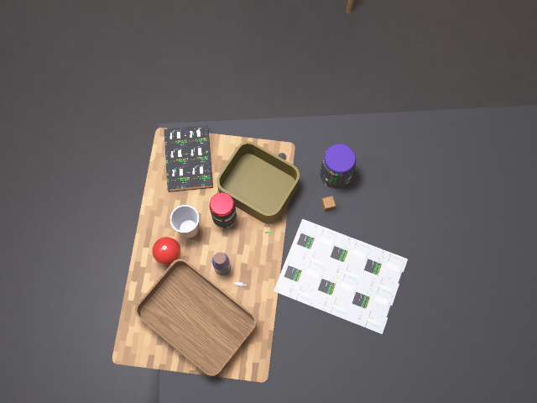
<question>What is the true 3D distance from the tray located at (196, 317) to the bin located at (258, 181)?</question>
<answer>1.3 feet</answer>
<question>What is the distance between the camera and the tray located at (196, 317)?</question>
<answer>5.5 feet</answer>
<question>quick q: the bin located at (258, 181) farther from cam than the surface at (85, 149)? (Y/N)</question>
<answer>N</answer>
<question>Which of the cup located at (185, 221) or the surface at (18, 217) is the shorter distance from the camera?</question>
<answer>the cup located at (185, 221)</answer>
